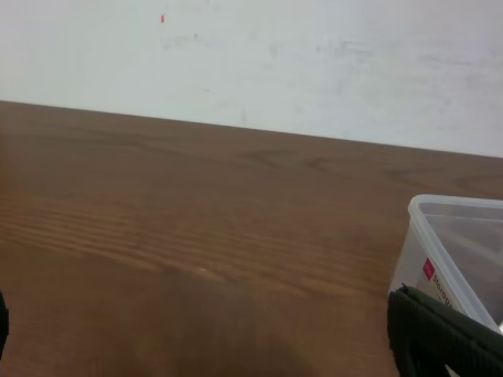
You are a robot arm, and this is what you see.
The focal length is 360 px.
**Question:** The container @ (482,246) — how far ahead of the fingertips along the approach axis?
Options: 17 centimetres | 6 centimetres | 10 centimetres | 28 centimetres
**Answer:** 17 centimetres

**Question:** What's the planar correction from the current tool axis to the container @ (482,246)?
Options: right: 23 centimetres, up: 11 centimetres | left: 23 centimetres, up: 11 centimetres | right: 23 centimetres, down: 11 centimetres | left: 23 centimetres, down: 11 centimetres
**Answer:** right: 23 centimetres, down: 11 centimetres

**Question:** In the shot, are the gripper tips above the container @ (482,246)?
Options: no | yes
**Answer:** no

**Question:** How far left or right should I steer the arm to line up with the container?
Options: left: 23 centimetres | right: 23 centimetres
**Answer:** right: 23 centimetres

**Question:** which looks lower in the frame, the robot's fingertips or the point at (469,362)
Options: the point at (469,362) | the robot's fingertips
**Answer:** the point at (469,362)

